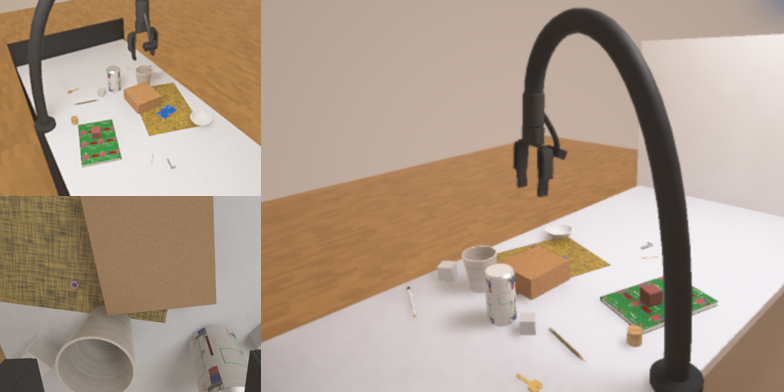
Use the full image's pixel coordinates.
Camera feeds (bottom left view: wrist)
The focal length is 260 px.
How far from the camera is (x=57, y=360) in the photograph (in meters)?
0.28

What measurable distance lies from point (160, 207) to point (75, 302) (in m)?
0.18

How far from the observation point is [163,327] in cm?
36.7

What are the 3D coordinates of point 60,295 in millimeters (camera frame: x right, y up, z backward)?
(-94, -3, -358)

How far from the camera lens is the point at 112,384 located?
1.029 feet

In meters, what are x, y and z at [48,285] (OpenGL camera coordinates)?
(-0.108, 0.012, -0.352)

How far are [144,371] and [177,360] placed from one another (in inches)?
2.10

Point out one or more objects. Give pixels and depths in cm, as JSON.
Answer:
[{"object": "cup", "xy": [98, 356], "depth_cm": 35.3}, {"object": "nut", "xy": [72, 285], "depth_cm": 34.7}, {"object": "box", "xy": [152, 250], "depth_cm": 26.3}]

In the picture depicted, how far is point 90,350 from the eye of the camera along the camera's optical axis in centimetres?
35.3

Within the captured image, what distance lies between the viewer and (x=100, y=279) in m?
0.28

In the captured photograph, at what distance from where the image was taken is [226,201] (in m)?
0.29

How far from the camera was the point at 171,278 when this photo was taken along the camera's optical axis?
0.27 metres

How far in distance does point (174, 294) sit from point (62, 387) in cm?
26.2

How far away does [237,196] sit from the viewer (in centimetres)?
28.7
